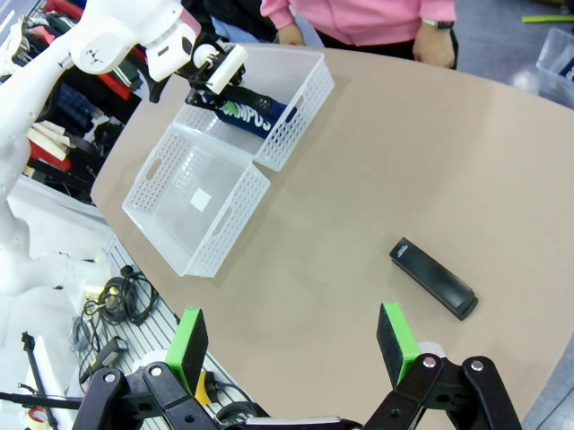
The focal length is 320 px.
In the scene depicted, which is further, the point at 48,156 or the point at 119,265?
the point at 48,156

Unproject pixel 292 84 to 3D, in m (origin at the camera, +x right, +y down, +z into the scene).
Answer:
(0.010, -0.268, 0.601)

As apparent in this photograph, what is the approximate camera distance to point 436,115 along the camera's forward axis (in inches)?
16.97

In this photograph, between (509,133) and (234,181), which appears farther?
(234,181)

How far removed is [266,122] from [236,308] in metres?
0.32

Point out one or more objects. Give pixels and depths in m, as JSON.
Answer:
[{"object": "stapler", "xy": [432, 279], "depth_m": 0.335}, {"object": "smaller basket", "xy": [301, 116], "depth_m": 0.517}]

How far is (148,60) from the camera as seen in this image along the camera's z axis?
417 millimetres

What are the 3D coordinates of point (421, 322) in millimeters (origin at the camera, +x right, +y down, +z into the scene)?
(161, 123, 358)

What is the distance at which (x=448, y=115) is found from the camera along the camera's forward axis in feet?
1.38

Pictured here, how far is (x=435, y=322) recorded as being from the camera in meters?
0.35

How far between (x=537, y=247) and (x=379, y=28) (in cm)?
51.8

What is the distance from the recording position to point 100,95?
1613mm

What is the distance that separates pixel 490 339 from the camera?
1.009 ft

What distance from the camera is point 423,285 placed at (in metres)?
0.34

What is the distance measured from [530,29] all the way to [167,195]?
201.3 centimetres

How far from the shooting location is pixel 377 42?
618 millimetres

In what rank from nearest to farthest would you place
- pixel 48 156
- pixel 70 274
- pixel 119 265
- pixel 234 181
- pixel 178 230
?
pixel 234 181 → pixel 178 230 → pixel 70 274 → pixel 119 265 → pixel 48 156

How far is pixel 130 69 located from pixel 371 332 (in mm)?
1935
